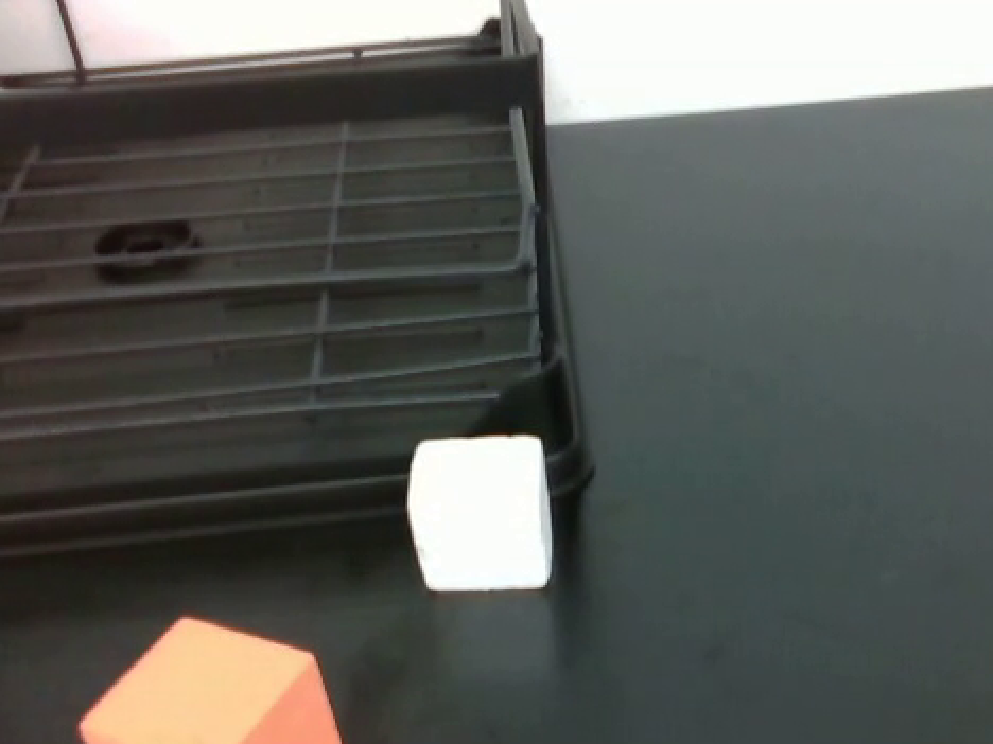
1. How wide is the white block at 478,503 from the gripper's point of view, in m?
Around 0.040 m
